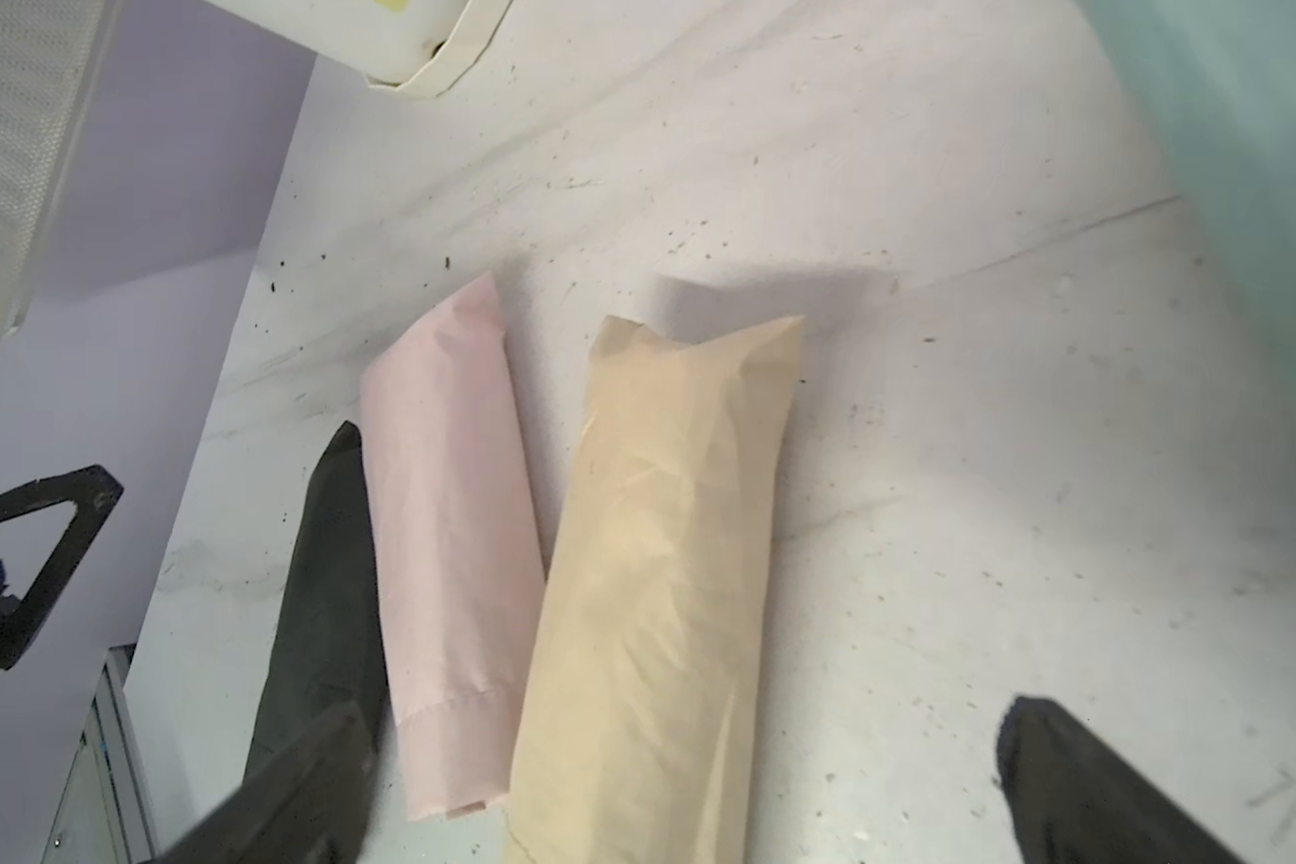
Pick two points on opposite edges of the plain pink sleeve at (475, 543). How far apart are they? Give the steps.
Real size ≈ 6.1 cm
Edges: (377, 556), (537, 536)
Size in pixels = √((537 - 377)² + (556 - 536)²) = 161 px
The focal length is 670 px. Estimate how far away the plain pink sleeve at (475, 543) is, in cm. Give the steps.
Distance from the camera = focal length × real size / size in pixels = 670 × 6.1 / 161 = 25.4 cm
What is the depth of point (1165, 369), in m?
0.147
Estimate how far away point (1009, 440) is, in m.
0.165
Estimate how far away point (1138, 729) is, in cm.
13.8
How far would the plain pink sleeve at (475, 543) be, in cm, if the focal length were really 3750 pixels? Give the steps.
Distance from the camera = focal length × real size / size in pixels = 3750 × 6.1 / 161 = 142.1 cm
